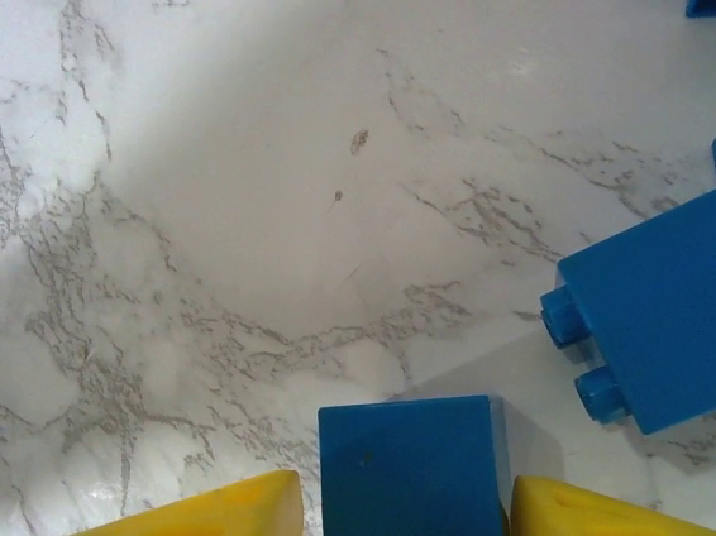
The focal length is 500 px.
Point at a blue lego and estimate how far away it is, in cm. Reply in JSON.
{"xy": [414, 470], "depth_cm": 8.3}
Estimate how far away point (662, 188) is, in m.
0.113
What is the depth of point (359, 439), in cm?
8.6
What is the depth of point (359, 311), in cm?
12.7
